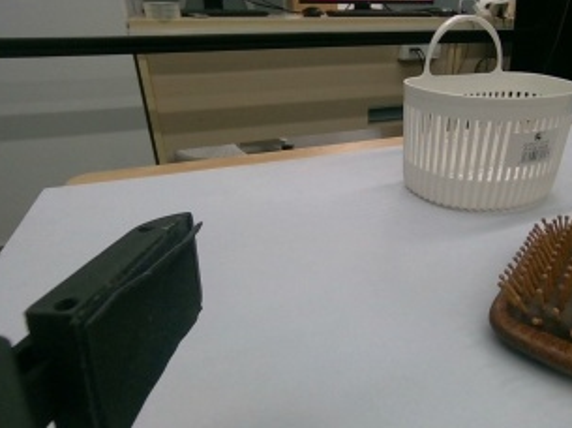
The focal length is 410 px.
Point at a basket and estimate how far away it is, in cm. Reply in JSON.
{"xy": [486, 122], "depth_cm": 31.5}
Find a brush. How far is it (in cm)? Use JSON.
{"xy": [544, 325], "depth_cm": 20.1}
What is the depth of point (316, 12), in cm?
156.9
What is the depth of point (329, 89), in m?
1.539
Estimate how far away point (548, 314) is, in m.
0.199
